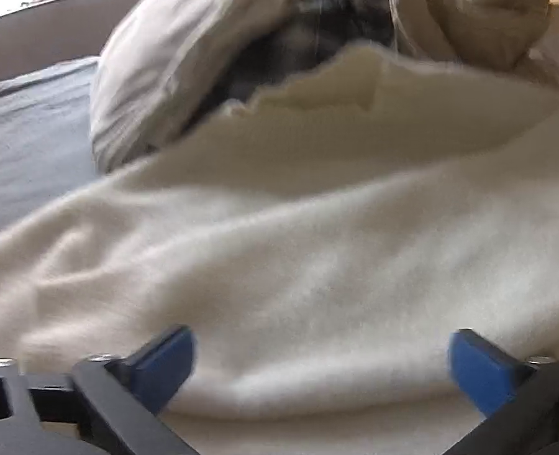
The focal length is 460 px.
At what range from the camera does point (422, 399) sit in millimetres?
164

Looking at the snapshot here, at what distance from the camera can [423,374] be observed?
0.545 ft

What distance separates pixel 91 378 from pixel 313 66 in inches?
12.18

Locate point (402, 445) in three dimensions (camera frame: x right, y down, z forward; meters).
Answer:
(0.043, 0.078, 0.150)

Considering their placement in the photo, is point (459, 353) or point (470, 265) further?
point (470, 265)

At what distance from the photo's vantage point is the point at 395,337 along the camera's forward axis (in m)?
0.179

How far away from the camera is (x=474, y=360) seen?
10.9 centimetres

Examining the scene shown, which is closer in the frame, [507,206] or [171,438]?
[171,438]

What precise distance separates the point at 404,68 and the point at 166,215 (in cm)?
18.4

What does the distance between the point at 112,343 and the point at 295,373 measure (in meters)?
0.075

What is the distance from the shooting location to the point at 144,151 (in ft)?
1.156

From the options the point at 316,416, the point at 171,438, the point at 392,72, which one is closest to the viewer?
the point at 171,438

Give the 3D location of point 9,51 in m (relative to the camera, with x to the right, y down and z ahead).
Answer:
(-0.926, -0.584, 1.305)

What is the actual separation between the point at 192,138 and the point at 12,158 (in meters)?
0.262

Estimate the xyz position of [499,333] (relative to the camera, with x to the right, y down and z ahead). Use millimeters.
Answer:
(90, 44, 174)

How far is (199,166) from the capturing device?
12.48 inches

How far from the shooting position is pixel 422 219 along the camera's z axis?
9.28 inches

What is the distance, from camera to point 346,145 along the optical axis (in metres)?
0.310

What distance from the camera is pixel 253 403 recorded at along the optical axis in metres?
0.160

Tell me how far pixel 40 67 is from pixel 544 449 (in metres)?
1.668

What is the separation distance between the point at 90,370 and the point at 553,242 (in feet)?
0.718

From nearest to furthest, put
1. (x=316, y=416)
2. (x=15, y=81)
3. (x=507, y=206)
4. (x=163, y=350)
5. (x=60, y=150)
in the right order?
(x=163, y=350) → (x=316, y=416) → (x=507, y=206) → (x=60, y=150) → (x=15, y=81)

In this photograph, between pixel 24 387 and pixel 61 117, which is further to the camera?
pixel 61 117
